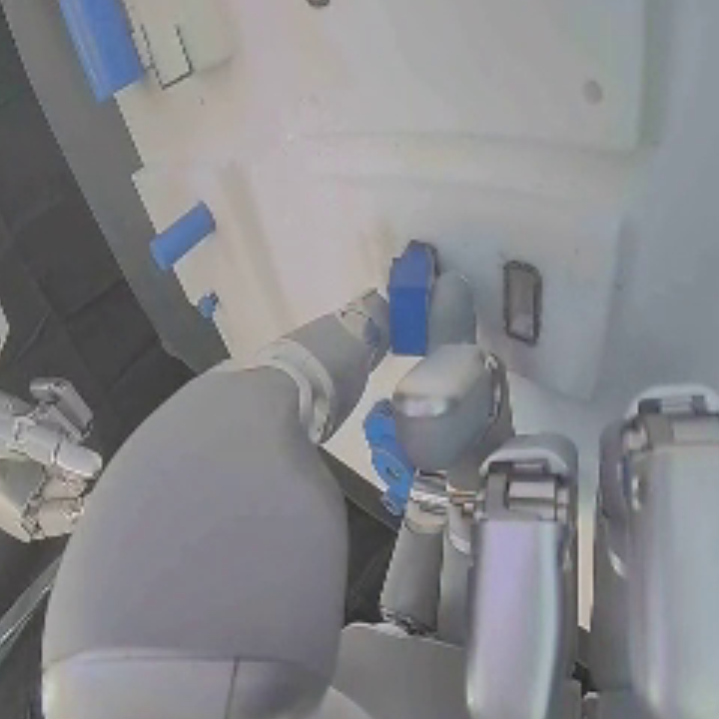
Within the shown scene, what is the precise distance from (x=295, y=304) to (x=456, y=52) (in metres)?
0.163

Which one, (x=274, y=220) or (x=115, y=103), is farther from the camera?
(x=115, y=103)

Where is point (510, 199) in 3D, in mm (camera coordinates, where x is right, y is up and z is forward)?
(41, 35, 104)

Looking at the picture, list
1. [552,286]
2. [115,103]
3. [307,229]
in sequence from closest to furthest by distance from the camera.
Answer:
1. [552,286]
2. [307,229]
3. [115,103]

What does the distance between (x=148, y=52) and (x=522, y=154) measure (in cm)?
17.7

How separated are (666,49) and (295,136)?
0.129 metres

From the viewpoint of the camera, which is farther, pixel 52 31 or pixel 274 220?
pixel 52 31

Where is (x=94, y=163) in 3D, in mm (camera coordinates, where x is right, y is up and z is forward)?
(-313, 191, 409)

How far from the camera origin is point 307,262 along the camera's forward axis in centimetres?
20.1

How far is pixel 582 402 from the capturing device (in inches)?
4.98

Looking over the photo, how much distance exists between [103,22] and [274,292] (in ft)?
0.533

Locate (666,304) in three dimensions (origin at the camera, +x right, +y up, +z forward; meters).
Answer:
(0.080, 0.013, 0.089)

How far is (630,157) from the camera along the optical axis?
78 millimetres

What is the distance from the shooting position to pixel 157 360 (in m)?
1.212

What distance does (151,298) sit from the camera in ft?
1.893

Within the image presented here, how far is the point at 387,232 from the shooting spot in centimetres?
14.4

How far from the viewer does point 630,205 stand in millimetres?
84

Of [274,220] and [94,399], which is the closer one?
[274,220]

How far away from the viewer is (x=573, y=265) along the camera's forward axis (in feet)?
0.322

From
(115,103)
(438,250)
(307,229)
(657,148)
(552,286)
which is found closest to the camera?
(657,148)

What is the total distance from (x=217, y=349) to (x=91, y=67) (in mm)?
295

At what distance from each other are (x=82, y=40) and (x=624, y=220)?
0.865ft

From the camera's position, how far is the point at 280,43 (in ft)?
0.422
